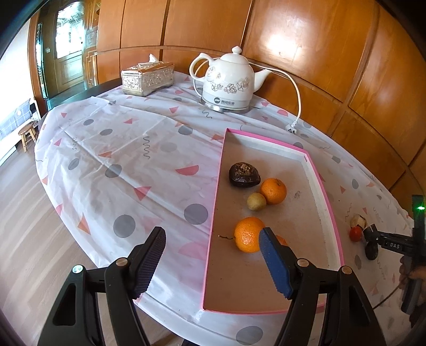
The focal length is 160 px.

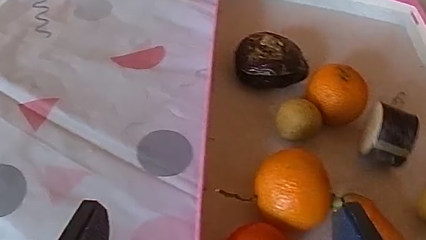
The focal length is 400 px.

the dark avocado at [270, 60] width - 46 millimetres
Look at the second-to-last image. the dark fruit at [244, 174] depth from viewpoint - 231 millimetres
